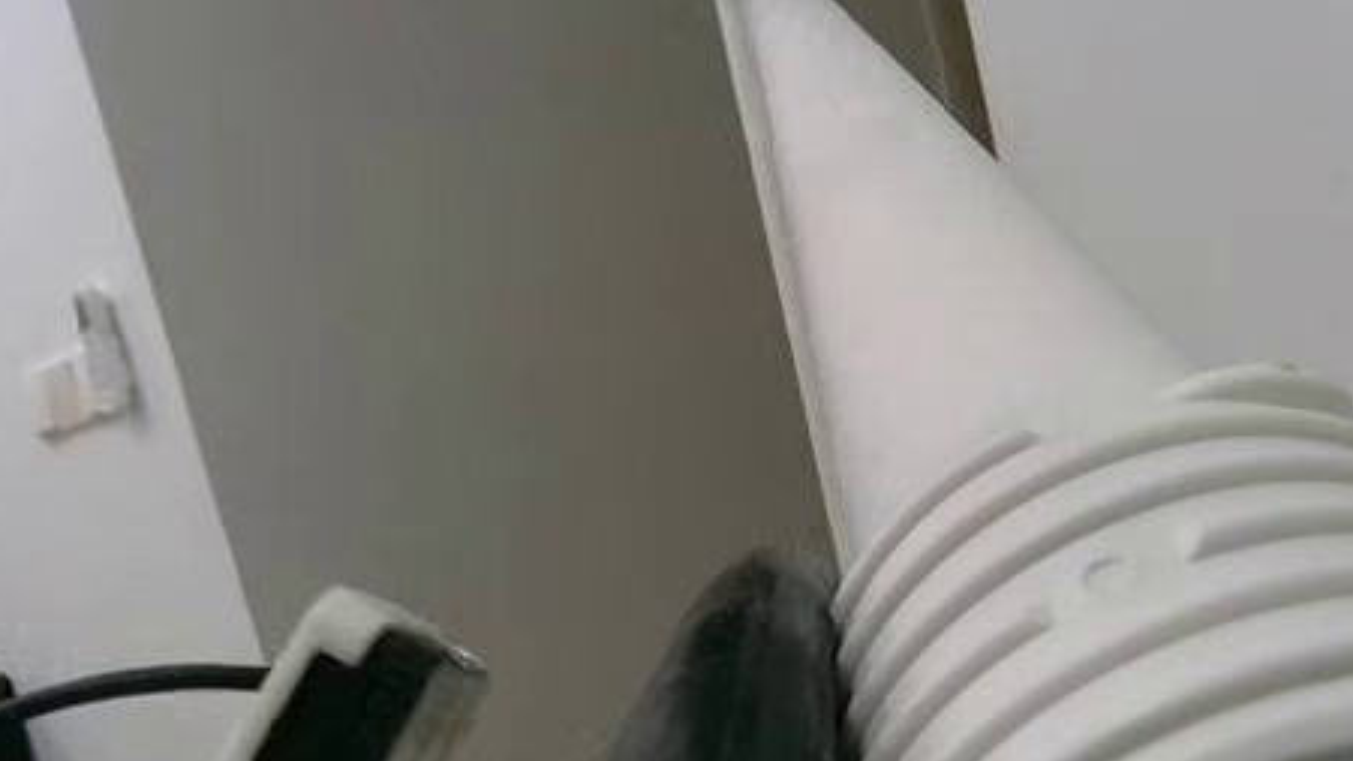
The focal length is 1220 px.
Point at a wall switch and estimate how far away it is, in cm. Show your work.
Position in the image: (82, 359)
Endpoints: (79, 293), (88, 425)
Apparent size = sqrt((88 - 79)^2 + (425 - 293)^2) = 132 px
True size ≈ 11.1 cm
Depth = focal length * true size / apparent size = 1220 * 11.1 / 132 = 102.6 cm
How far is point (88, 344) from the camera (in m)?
0.999
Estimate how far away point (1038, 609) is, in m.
0.063
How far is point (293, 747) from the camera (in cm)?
18.6
